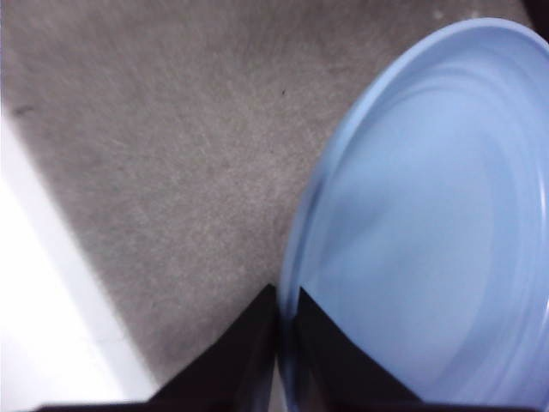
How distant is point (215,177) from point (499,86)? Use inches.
5.7 in.
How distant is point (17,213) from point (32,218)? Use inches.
0.3 in.
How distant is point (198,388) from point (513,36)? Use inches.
6.1 in.
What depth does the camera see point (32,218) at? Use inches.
7.9 in.
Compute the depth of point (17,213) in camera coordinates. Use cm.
19.8 cm.
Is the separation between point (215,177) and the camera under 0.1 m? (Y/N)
N.
